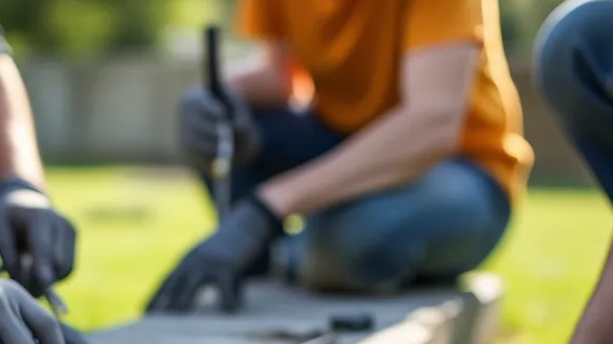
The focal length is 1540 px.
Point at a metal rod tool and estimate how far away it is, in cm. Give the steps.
Pixel: (221, 125)
Edges: (212, 24), (222, 220)
Size in the image = √((222 - 212)² + (220 - 24)²) = 196 px
Actual size ≈ 30.5 cm
Depth = focal length · actual size / size in the image = 1540 · 30.5 / 196 = 239.6 cm
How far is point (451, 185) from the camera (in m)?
2.277
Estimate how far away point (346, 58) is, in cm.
237.0
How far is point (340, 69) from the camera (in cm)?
240.3
